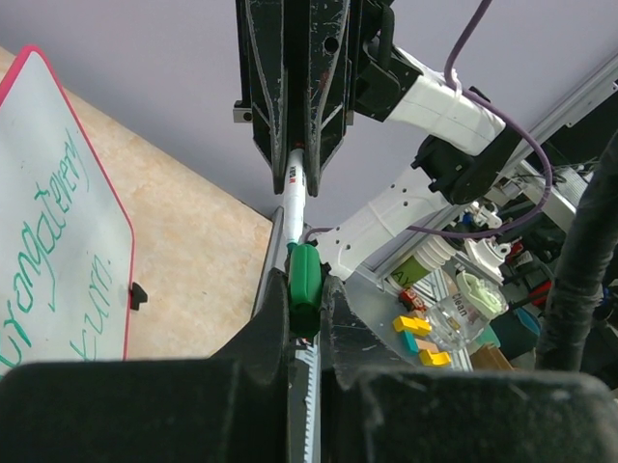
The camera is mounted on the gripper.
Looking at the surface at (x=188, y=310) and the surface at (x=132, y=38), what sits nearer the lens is the surface at (x=188, y=310).
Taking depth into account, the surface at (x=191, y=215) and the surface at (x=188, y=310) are 20.8 centimetres apart.
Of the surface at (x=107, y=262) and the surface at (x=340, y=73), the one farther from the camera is the surface at (x=107, y=262).
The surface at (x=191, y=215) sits 75.2 centimetres from the camera.
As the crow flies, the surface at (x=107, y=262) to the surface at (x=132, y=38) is 50.6 centimetres.
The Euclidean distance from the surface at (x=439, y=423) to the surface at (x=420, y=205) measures 55.3 centimetres.
